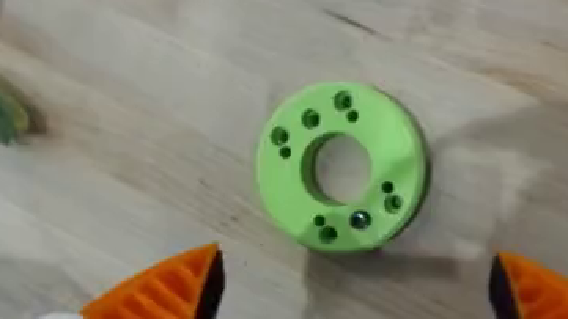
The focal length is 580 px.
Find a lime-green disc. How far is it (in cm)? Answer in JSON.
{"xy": [332, 109], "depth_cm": 28.8}
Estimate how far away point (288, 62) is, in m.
0.311
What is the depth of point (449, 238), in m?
0.302
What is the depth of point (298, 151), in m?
0.295
